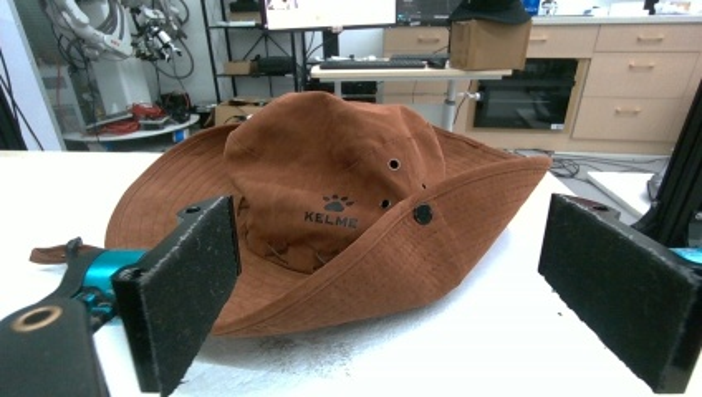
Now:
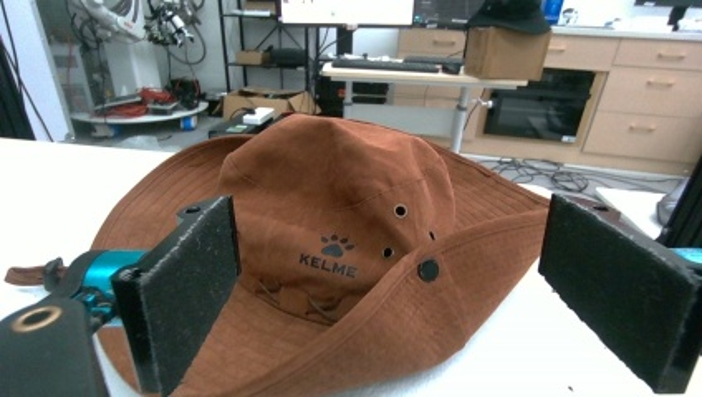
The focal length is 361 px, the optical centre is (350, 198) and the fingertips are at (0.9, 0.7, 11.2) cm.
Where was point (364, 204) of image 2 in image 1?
[360, 162]
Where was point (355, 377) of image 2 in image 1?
[363, 304]
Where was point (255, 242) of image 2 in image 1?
[262, 206]
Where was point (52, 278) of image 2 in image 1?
[74, 256]
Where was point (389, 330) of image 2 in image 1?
[391, 260]
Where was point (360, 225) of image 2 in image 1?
[358, 184]
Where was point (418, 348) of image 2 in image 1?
[418, 279]
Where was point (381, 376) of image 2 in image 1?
[387, 304]
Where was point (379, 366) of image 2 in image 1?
[384, 293]
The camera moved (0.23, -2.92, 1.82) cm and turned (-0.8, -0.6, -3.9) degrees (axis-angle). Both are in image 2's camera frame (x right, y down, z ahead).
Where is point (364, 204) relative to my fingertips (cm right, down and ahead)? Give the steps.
Match in image 1: (360, 162)
Lens distortion: small
Corrected for the turn = (360, 162) rotated by (0.8, 0.6, 3.9) degrees = (366, 158)
Disparity in y = 158 - 204 = -46 px
Pixels from centre = 158 - 198 = -40 px
Depth = (focal length * move down - pixels from centre * move ahead) / disparity = (361 * (-2.92) - (-40) * 1.82) / (-46) = (-1054.12 - (-72.8)) / (-46) = -981.32 / (-46) = 21.3 cm
Right of the camera = (x - centre x) * depth / focal length = (364 - 350) * 21.3 / 361 = 0.8 cm
Down from the camera = (y - centre y) * depth / focal length = (204 - 198) * 21.3 / 361 = 0.4 cm
From the fingertips = (right, down, depth) - fingertips = (0.8, 0.4, 21.3) - (0.9, 0.7, 11.2) = (-0.1, -0.3, 10.1) cm
Between the fingers? no
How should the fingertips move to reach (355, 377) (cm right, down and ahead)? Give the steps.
Match in image 1: (363, 304)
Lens distortion: small
Corrected for the turn = (363, 304) rotated by (0.8, 0.6, 3.9) degrees = (360, 299)
Disparity in y = 299 - 377 = -78 px
Pixels from centre = 299 - 198 = 101 px
Depth = (focal length * move down - pixels from centre * move ahead) / disparity = (361 * (-2.92) - 101 * 1.82) / (-78) = (-1054.12 - 183.82) / (-78) = -1237.94 / (-78) = 15.9 cm
Right of the camera = (x - centre x) * depth / focal length = (355 - 350) * 15.9 / 361 = 0.2 cm
Down from the camera = (y - centre y) * depth / focal length = (377 - 198) * 15.9 / 361 = 7.9 cm
From the fingertips = (right, down, depth) - fingertips = (0.2, 7.9, 15.9) - (0.9, 0.7, 11.2) = (-0.7, 7.2, 4.7) cm
Between the fingers? no
